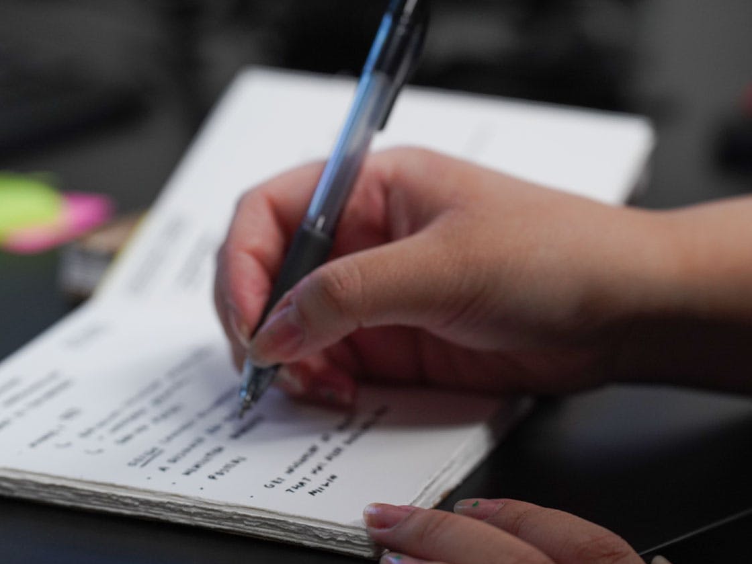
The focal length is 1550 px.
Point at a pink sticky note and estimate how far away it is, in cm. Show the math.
Position in the image: (64, 228)
Edge pixels: (5, 251), (111, 200)
Span in pixels = √((111 - 5)² + (251 - 200)²) = 118 px
True span ≈ 4.6 cm
Depth = focal length · true span / span in pixels = 1550 · 4.6 / 118 = 60.4 cm
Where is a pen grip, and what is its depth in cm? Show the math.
Position in the image: (298, 263)
Edge pixels: (253, 331), (320, 231)
Span in pixels = √((320 - 253)² + (331 - 231)²) = 120 px
True span ≈ 3.5 cm
Depth = focal length · true span / span in pixels = 1550 · 3.5 / 120 = 45.2 cm
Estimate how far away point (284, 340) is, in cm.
43.8
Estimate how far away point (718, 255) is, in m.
0.46
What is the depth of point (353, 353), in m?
0.48
